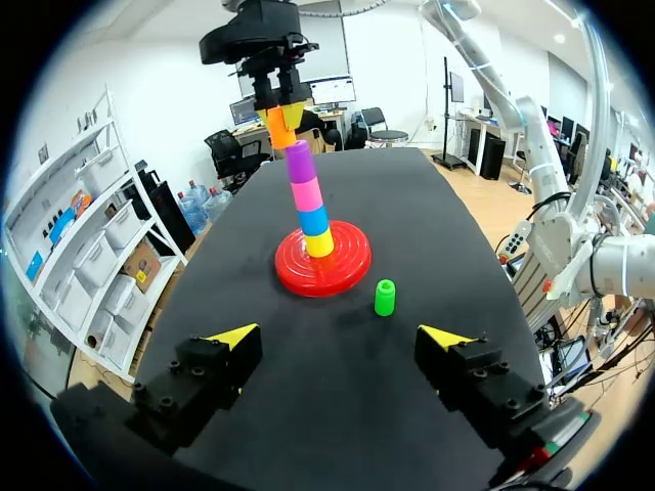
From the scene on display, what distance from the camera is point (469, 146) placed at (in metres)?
2.264

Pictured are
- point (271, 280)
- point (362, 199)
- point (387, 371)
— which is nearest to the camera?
point (387, 371)

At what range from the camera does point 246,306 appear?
328 millimetres

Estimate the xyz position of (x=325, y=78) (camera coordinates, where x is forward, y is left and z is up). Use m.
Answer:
(2.302, 0.162, 2.396)

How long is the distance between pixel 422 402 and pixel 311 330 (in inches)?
6.98

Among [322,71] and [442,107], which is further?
[442,107]

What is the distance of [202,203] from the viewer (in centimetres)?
179.7

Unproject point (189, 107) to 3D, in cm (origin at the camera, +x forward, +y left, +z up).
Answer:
(163.0, 169.8, 163.6)

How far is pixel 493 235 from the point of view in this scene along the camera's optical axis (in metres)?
1.194

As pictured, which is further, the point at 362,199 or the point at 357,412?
the point at 362,199

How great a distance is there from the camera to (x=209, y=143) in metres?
1.716

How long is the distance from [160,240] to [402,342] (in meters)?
1.906

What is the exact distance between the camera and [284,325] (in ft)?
0.972

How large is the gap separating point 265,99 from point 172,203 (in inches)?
72.41

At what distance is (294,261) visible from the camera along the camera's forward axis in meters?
0.361

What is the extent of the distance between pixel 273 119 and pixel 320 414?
0.358 m

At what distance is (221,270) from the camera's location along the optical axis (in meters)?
0.401

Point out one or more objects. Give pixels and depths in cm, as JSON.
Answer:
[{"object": "green cylinder", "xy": [386, 297], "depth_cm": 26.1}]
